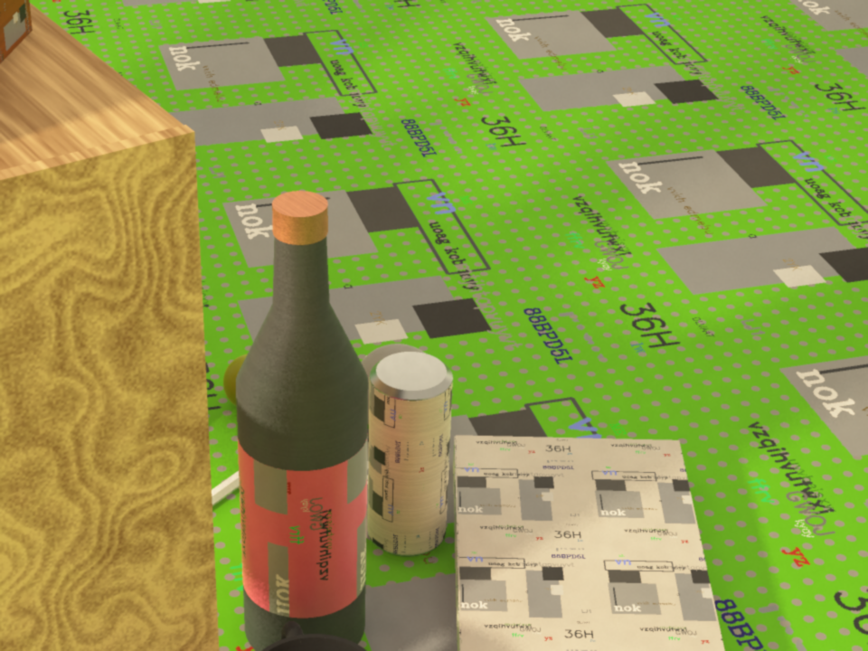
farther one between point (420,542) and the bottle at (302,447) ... Point (420,542).
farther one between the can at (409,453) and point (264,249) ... Point (264,249).
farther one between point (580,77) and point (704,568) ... Point (580,77).
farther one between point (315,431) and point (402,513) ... Point (402,513).
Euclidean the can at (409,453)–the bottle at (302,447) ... 6 inches.
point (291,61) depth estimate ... 72 inches.
